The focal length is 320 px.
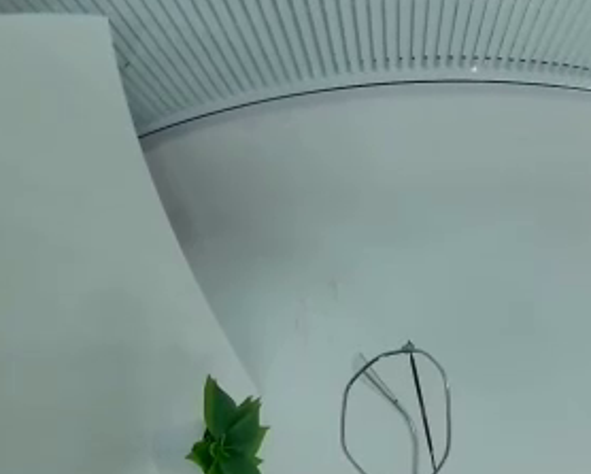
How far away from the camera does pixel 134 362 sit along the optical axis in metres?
0.402

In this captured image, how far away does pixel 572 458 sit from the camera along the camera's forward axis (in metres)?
0.368

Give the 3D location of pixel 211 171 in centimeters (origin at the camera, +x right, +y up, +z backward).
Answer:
(-16.5, 12.9, -68.5)

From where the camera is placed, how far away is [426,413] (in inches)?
20.98

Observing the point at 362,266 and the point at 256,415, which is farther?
the point at 362,266

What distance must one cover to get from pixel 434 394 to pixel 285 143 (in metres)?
0.560

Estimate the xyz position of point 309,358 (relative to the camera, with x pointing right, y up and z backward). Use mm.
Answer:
(19, -251, -662)

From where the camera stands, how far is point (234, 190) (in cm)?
69.3

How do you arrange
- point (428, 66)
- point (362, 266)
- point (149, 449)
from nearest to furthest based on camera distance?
point (149, 449)
point (428, 66)
point (362, 266)

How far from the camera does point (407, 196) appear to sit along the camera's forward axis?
0.610 m

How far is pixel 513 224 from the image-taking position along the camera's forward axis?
563 millimetres

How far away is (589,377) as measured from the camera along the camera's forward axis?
41.3cm

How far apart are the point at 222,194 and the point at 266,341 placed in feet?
1.036

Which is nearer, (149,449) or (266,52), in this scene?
(149,449)

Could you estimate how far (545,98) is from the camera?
0.456 metres

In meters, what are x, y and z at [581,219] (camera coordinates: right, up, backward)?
(0.576, 0.075, -0.505)

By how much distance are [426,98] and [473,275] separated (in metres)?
0.346

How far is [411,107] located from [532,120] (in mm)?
223

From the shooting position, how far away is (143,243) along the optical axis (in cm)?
49.5

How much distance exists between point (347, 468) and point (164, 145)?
0.739 metres

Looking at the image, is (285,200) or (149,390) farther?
(285,200)

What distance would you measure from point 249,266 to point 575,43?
74.2 cm

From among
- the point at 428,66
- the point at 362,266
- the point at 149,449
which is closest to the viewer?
the point at 149,449
